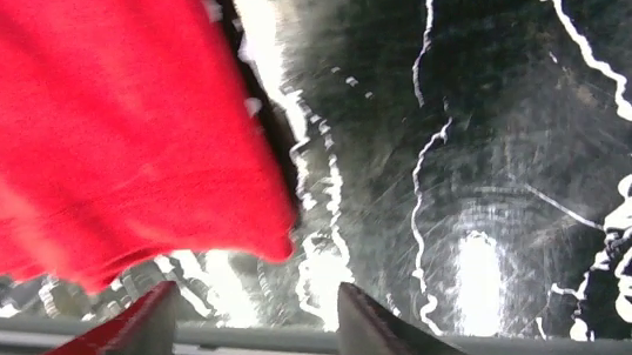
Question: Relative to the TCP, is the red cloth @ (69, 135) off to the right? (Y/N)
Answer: N

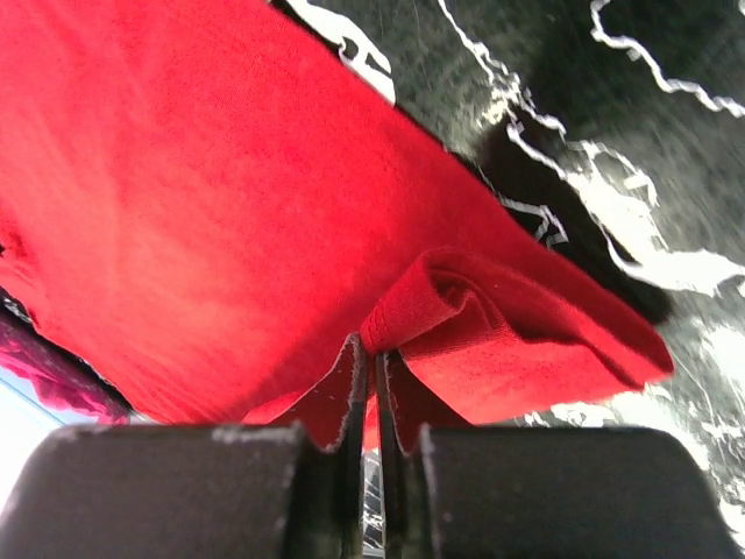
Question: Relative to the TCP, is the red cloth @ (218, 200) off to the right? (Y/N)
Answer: N

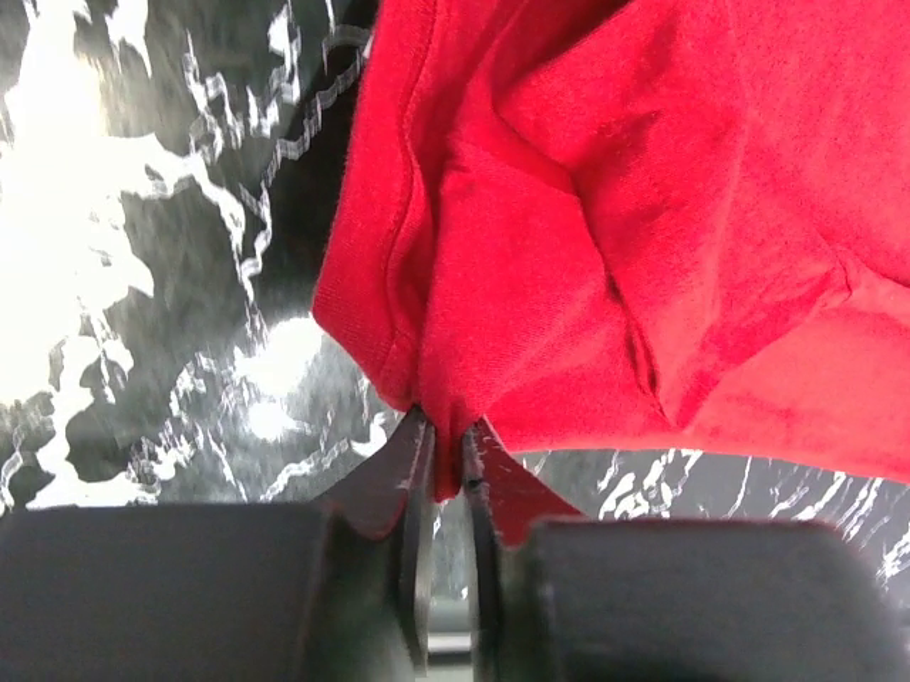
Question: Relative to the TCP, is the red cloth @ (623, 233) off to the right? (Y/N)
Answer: Y

